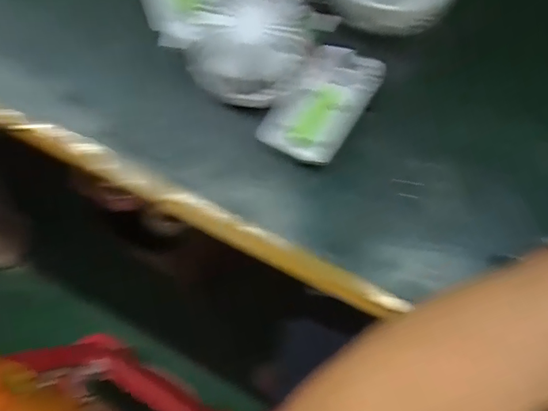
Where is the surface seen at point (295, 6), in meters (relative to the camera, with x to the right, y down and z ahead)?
(0.015, -0.143, 0.326)

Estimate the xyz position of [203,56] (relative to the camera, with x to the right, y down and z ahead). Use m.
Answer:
(-0.051, -0.109, 0.333)

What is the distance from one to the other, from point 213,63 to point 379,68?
4.83 inches

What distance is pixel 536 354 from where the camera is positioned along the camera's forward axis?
0.914 feet

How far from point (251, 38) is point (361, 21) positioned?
0.292 ft

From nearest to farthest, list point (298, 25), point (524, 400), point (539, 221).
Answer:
point (524, 400) → point (298, 25) → point (539, 221)

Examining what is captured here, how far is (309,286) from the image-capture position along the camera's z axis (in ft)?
1.04

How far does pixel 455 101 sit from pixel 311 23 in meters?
0.32

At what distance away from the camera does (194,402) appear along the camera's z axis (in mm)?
747

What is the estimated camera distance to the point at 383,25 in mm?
351

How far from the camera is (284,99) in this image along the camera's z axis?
0.34 metres

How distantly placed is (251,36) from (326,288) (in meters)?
0.18

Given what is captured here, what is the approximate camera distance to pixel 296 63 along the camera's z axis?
329 millimetres

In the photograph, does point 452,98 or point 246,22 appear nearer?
point 246,22

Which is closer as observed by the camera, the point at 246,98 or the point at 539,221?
the point at 246,98

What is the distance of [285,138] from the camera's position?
0.33 metres

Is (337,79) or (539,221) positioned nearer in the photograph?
(337,79)

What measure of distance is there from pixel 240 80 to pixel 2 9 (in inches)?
10.66

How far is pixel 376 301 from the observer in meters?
0.31

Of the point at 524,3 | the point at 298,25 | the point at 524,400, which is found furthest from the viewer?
the point at 524,3

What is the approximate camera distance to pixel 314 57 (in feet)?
1.16

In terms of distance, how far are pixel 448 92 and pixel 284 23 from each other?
0.32 meters

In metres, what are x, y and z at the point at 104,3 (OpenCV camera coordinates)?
(-0.152, -0.181, 0.408)
